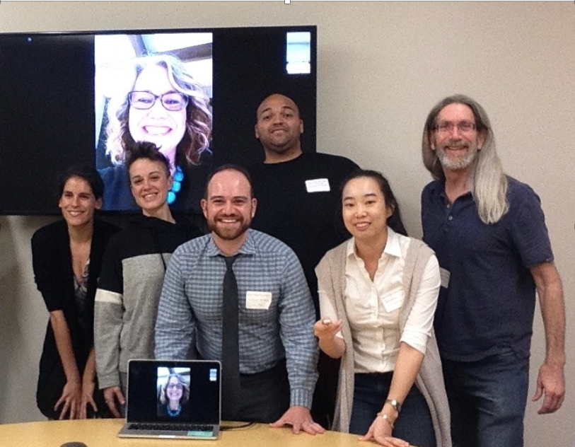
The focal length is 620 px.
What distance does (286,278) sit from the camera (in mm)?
2186

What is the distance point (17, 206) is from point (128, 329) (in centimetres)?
120

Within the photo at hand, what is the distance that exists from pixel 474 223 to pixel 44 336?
232 cm

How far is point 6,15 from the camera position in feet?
10.7

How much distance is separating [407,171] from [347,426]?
144 centimetres

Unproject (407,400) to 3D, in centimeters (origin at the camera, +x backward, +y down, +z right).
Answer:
(-214, 61, 41)

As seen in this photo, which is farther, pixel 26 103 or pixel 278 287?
pixel 26 103

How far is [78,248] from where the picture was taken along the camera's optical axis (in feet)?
9.14

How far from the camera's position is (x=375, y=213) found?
2.11 metres

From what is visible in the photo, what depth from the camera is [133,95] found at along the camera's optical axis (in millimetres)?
3061

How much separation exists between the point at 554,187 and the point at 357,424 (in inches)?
63.8

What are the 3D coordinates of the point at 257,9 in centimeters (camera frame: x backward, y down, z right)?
(-313, -107, -15)

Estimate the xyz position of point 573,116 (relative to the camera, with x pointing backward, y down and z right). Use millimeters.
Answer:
(-3000, -515, 1376)

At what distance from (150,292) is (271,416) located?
634mm

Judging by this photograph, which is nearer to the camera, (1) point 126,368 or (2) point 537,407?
(1) point 126,368

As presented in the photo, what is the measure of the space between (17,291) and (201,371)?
186cm

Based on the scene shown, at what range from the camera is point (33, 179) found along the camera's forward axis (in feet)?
10.3

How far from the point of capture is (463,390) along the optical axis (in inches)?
91.7

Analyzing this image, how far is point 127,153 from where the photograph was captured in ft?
10.0

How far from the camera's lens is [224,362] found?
215cm

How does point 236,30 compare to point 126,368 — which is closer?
point 126,368
